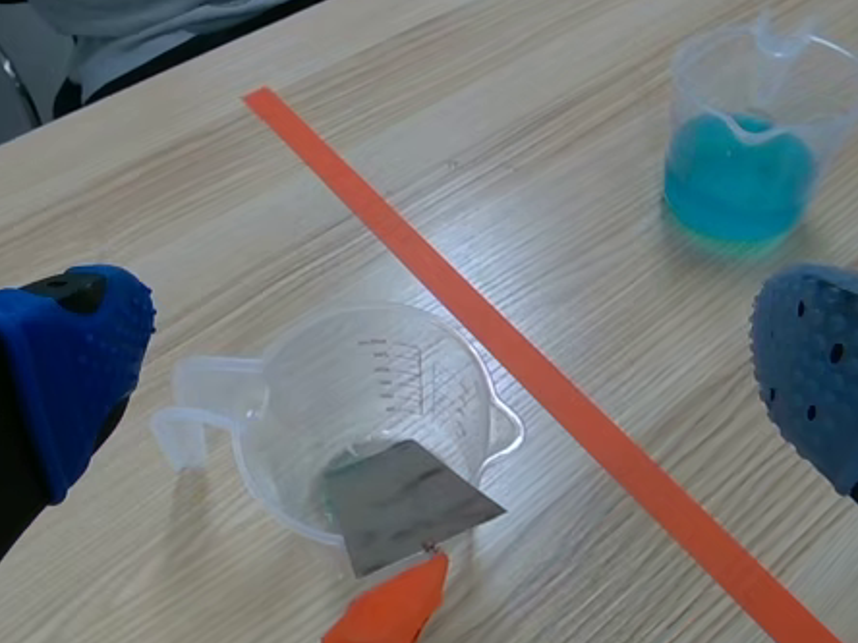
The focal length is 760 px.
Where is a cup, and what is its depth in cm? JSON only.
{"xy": [766, 107], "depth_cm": 42.5}
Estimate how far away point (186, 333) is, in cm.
39.8
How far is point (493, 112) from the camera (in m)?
0.498
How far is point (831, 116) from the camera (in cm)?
38.7
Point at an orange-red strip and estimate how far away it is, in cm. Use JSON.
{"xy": [754, 587], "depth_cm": 30.5}
